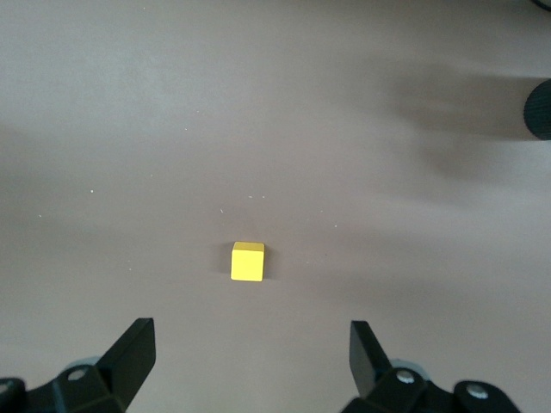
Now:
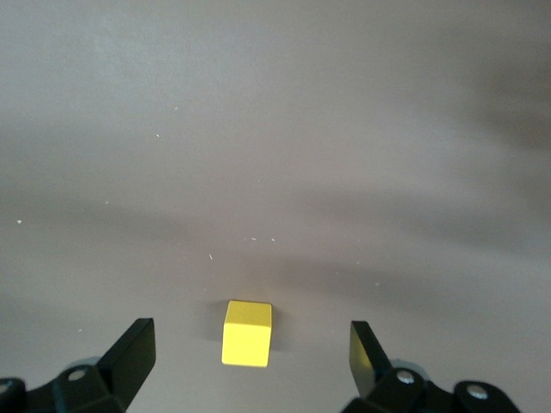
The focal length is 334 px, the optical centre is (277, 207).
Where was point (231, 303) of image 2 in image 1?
[236, 243]
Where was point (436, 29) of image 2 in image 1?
[359, 57]
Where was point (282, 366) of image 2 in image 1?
[274, 291]
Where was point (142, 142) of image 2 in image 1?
[176, 134]
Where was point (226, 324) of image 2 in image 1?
[234, 251]
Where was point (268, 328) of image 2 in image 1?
[262, 254]
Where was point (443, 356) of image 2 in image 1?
[386, 278]
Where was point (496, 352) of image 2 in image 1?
[422, 273]
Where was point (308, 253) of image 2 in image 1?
[287, 205]
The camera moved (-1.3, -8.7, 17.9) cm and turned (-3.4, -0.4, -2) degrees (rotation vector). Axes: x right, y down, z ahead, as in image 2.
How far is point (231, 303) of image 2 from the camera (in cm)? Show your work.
In image 1: (236, 243)
Lens distortion: small
Without the rotation = (236, 243) rotated by (3.4, 0.4, 2) degrees = (238, 222)
Parallax in y = 222 - 303 = -81 px
Pixels from centre = 222 - 207 = 15 px
Depth = (focal length * move down - pixels from centre * move ahead) / parallax = (334 * (-8.7) - 15 * 17.9) / (-81) = (-2905.8 - 268.5) / (-81) = -3174.3 / (-81) = 39.2 cm
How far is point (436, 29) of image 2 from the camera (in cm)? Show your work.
In image 1: (359, 57)
Lens distortion: small
Without the rotation = (359, 57) rotated by (3.4, 0.4, 2) degrees = (370, 35)
Parallax in x = 370 - 436 = -66 px
Pixels from centre = 370 - 277 = 93 px
Depth = (focal length * move right - pixels from centre * move ahead) / parallax = (334 * (-1.3) - 93 * 17.9) / (-66) = (-434.2 - 1664.7) / (-66) = -2098.9 / (-66) = 31.8 cm
